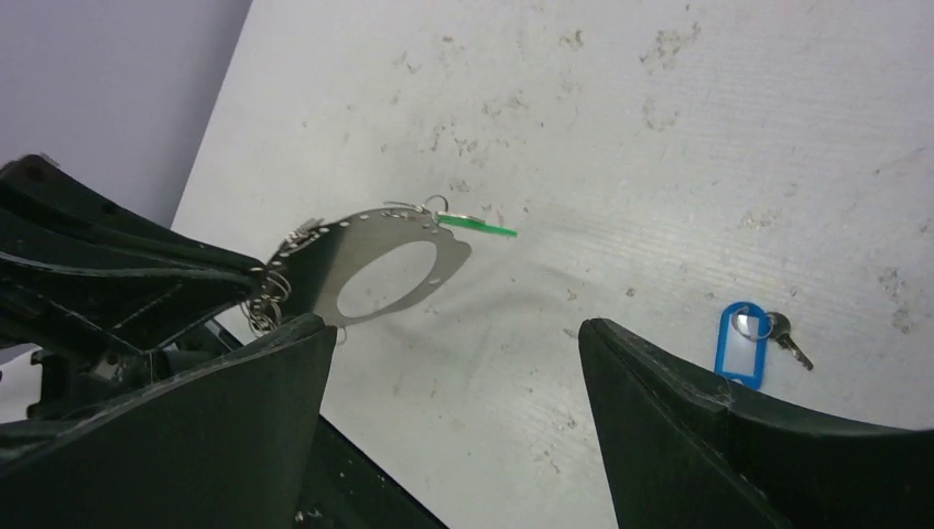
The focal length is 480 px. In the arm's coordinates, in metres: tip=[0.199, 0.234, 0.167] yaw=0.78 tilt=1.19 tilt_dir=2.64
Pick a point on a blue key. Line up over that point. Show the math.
Blue key: pixel (744, 342)
Going straight down, the gripper lands at: (620, 346)
Gap right in the image ≈ 0.064 m
Gap up in the image ≈ 0.000 m
Image right, in the arm's axes = (cos(yaw), sin(yaw)) = (cos(0.78), sin(0.78)) = (0.711, 0.703)
Image up, in the arm's axes = (-sin(yaw), cos(yaw)) = (-0.703, 0.711)
Move = gap right × image right + gap up × image up = 0.064 × (0.711, 0.703) + 0.000 × (-0.703, 0.711) = (0.046, 0.045) m
Goal = tip + move = (0.199, 0.234) + (0.046, 0.045) = (0.245, 0.279) m
Length of the move = √(0.046² + 0.045²) = 0.064 m
Lined up before the move (within 0.02 m)? 0.064 ≥ 0.02, so no
